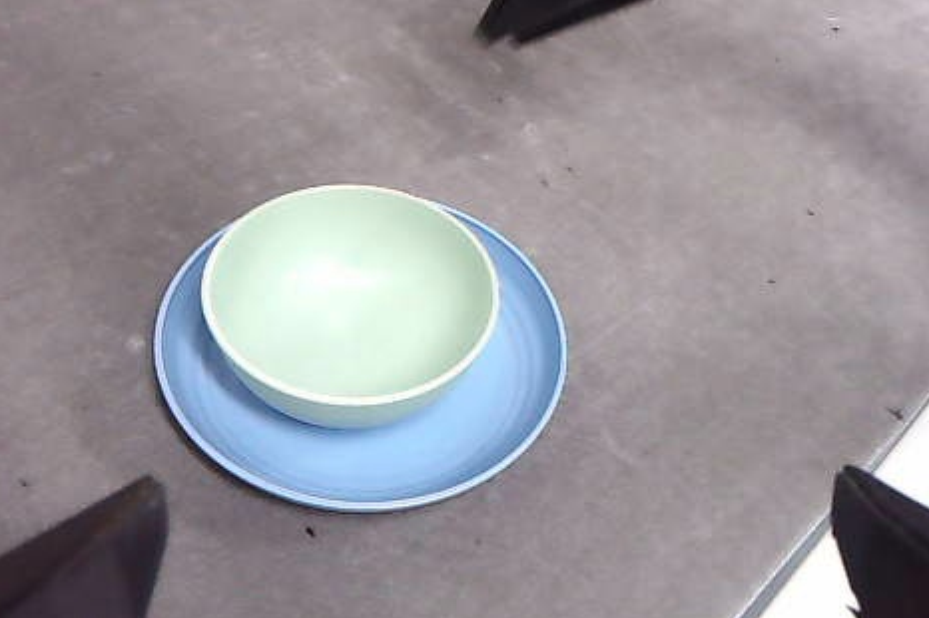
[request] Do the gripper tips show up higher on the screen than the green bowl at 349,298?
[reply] No.
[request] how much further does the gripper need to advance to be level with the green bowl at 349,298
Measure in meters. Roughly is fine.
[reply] 0.34 m along the approach axis.
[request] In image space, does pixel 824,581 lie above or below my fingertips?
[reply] In the picture, pixel 824,581 is below the fingertips.
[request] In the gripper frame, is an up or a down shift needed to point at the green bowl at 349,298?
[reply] For pointing at the green bowl at 349,298, the required vertical shift in the tool frame is down.
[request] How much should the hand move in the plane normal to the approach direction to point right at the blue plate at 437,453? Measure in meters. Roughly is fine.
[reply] Move the gripper 0.03 m to the left and 0.16 m down.
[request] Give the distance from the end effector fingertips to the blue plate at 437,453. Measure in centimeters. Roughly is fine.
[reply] Roughly 31 cm.
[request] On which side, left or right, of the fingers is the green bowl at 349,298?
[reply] Should be left.
